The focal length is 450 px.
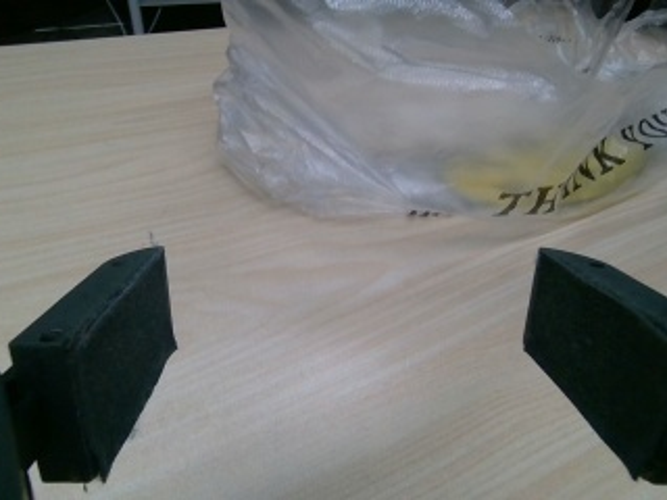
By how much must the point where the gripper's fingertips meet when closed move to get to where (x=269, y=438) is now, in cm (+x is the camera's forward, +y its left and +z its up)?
(3.7, 2.5, -5.6)

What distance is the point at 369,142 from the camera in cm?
21.6

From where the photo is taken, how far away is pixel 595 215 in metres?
0.264

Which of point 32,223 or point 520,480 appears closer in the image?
point 520,480

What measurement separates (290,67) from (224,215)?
0.264 ft

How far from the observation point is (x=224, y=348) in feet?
0.574

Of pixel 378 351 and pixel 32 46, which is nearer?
pixel 378 351

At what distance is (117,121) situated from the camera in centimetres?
29.7

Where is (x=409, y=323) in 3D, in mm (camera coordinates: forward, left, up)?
(193, -32, -31)

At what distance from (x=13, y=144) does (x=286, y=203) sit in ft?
0.581

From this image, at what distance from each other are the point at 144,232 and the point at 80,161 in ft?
0.268

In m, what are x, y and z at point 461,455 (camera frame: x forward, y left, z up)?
(0.153, -0.043, -0.069)

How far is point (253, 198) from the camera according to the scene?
0.811ft

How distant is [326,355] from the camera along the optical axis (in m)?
0.177

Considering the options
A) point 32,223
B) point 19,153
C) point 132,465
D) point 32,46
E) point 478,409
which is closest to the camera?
point 132,465

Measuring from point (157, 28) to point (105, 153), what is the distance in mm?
2053

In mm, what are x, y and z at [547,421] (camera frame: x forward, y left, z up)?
(165, -76, -62)

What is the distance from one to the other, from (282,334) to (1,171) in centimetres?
19.5

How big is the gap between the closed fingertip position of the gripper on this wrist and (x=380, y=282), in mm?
97

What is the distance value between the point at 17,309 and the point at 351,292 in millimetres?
140

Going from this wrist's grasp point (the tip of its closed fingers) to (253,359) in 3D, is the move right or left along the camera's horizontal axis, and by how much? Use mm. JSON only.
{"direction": "left", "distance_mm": 35}

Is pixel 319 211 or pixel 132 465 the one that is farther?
pixel 319 211

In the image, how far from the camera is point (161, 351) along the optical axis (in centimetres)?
9.2

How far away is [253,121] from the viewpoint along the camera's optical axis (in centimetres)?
23.9

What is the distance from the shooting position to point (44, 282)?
0.191m

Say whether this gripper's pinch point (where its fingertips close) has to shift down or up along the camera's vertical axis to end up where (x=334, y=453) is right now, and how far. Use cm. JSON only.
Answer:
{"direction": "down", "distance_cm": 6.0}

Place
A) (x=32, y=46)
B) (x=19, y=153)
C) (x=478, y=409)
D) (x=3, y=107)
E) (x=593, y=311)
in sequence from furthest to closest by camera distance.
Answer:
(x=32, y=46), (x=3, y=107), (x=19, y=153), (x=478, y=409), (x=593, y=311)
